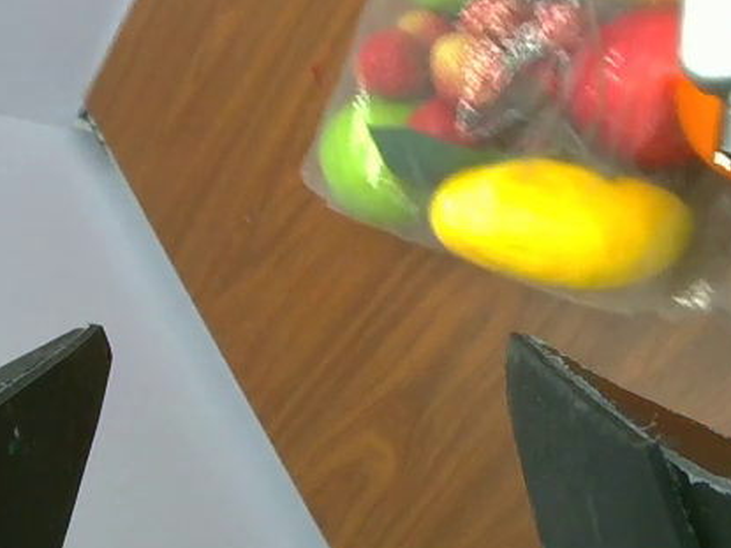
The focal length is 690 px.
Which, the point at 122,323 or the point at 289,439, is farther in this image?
the point at 122,323

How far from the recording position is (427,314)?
463 mm

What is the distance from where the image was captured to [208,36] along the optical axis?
627mm

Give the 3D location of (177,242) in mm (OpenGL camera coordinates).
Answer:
(-178, 30, -642)

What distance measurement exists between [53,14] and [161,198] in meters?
0.236

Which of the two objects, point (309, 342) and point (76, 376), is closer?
point (76, 376)

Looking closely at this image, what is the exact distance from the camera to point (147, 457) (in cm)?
52.4

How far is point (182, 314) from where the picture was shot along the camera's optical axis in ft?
2.091

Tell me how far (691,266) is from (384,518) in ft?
0.853

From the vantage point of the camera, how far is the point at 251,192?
1.901ft

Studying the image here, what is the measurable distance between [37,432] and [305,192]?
0.434 meters

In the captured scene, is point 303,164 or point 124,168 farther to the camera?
point 124,168

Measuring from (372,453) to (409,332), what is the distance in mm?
91

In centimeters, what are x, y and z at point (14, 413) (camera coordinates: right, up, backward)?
(-5.3, -2.1, -10.4)

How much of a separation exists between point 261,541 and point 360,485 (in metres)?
0.098

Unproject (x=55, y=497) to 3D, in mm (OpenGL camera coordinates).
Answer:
(-55, -39, -121)

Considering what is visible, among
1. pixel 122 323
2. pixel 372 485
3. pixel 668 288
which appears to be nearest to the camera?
pixel 668 288

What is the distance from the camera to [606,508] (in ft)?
0.318

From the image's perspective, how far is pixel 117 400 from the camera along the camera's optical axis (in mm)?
545

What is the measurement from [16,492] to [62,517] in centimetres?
2.1

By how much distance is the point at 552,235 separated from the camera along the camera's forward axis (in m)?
0.308

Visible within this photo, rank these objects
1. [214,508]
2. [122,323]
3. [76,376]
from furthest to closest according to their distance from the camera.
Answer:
1. [122,323]
2. [214,508]
3. [76,376]

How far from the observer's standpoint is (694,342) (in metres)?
0.359
